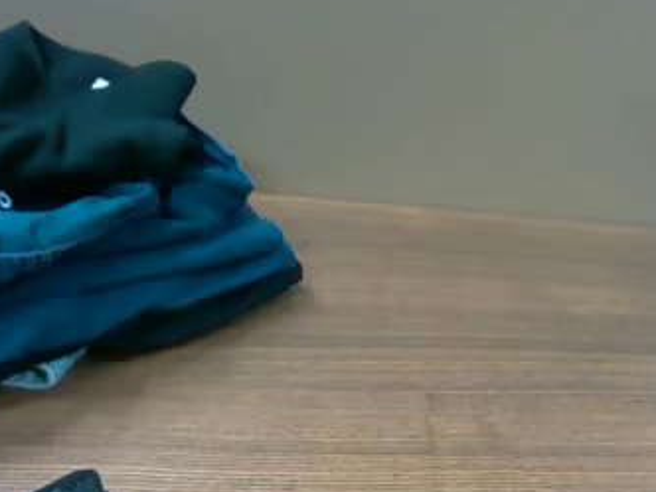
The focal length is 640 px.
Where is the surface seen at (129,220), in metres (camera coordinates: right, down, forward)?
(-0.103, -0.013, 0.359)

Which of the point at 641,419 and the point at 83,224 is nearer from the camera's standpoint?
the point at 83,224

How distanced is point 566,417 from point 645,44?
1.173 feet

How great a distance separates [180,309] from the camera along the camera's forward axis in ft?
1.278

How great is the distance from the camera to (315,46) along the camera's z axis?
21.79 inches

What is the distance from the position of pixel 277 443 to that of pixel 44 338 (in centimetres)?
12.5

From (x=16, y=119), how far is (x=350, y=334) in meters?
0.234

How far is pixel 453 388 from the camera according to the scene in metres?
0.385

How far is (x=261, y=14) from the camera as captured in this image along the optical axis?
1.778 ft

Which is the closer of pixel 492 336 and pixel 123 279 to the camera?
pixel 123 279

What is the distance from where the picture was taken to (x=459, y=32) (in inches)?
21.30

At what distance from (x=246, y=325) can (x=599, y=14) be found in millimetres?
390

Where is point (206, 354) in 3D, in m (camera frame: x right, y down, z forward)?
(-0.071, 0.066, 0.399)

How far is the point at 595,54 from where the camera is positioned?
54.4 centimetres

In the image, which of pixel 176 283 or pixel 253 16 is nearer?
pixel 176 283

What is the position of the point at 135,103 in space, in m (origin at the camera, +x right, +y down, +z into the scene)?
(-0.115, -0.086, 0.418)

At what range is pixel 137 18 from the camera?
54.8cm

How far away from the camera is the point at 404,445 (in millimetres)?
340

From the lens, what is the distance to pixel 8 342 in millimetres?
325

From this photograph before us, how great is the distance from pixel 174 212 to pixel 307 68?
0.751ft

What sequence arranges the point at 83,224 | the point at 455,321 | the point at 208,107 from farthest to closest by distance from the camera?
the point at 208,107
the point at 455,321
the point at 83,224

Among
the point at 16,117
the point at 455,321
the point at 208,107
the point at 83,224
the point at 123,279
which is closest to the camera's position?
the point at 83,224

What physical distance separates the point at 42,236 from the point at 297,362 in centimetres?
15.8
